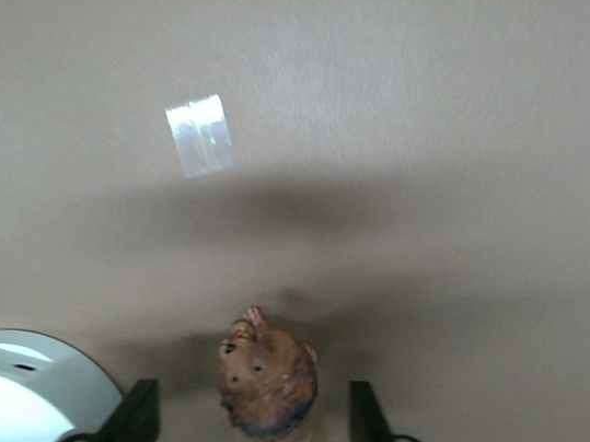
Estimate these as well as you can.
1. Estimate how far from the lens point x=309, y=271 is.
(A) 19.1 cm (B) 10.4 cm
(A) 19.1 cm
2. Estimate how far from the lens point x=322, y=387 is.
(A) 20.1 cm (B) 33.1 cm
(A) 20.1 cm
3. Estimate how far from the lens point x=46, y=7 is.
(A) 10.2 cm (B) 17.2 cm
(B) 17.2 cm
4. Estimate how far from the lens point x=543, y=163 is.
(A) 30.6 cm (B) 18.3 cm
(B) 18.3 cm
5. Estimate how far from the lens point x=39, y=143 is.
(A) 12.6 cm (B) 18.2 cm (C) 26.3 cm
(B) 18.2 cm
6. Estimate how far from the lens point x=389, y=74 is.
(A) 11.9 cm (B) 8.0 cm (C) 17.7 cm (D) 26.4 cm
(C) 17.7 cm
